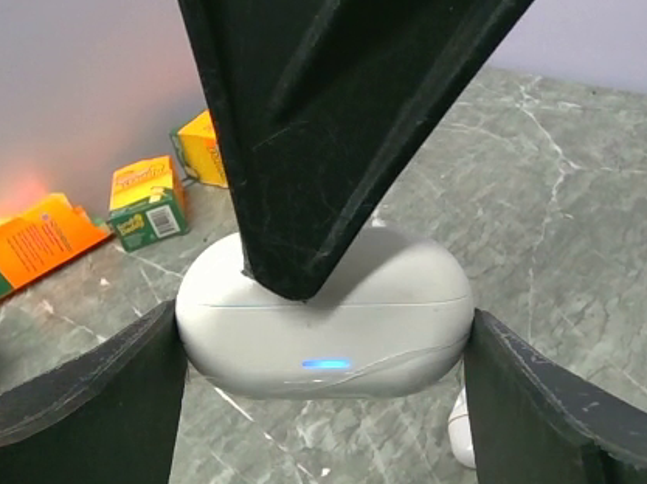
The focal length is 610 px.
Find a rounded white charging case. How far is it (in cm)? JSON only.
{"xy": [384, 331], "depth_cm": 12.9}
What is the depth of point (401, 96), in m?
0.104
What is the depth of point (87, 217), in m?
0.686
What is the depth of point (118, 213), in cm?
65.6
